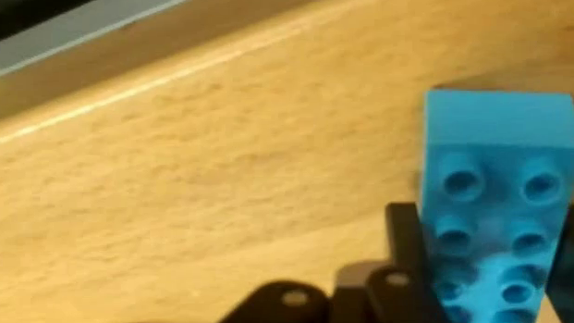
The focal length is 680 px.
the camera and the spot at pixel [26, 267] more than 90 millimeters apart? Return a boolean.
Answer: true
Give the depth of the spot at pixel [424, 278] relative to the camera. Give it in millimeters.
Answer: About 125 millimeters from the camera.
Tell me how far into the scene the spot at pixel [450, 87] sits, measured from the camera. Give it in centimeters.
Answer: The spot at pixel [450, 87] sits about 15.0 centimeters away.
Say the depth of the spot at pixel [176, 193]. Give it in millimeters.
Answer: 185 millimeters or so.
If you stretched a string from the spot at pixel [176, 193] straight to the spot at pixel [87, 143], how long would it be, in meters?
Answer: roughly 0.025 meters
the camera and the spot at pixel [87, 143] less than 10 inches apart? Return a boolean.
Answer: true
